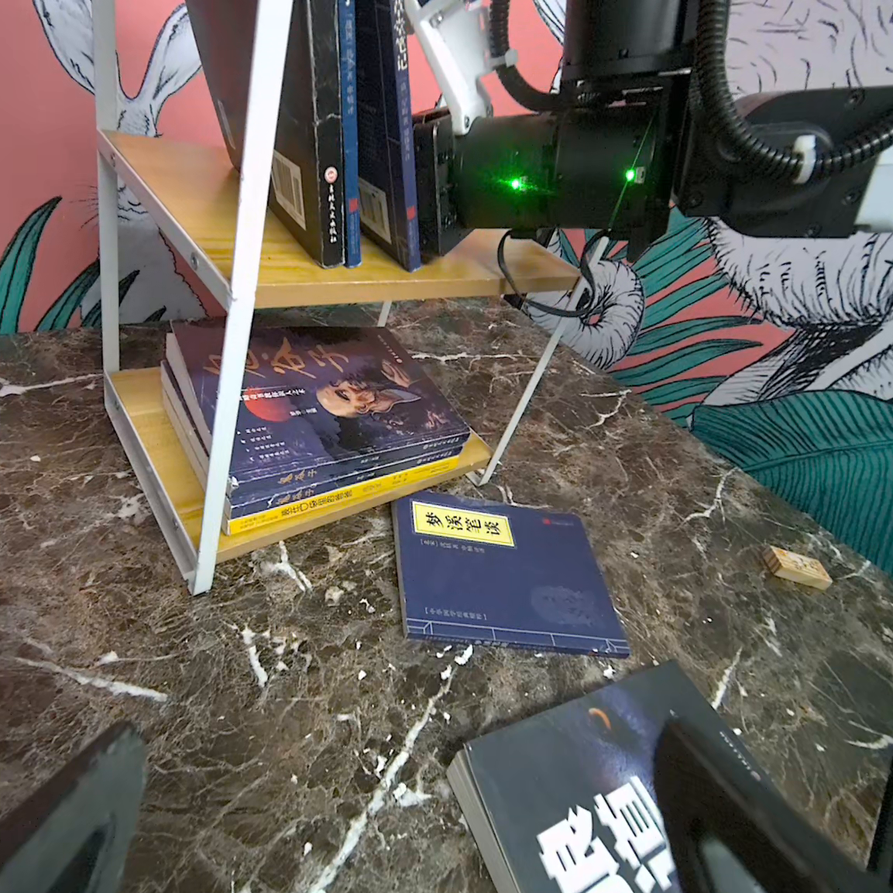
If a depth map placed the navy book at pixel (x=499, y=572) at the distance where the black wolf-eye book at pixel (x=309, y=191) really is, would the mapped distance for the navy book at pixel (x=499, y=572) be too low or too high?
too low
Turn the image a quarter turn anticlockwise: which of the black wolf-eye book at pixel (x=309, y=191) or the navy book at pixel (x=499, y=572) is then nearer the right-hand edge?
the navy book
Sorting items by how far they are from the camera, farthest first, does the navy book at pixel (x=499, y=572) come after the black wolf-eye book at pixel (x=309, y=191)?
no
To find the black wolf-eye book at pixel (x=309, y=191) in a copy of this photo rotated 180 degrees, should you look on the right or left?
right
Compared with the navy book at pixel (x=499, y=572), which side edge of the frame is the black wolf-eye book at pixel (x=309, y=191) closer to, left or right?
left
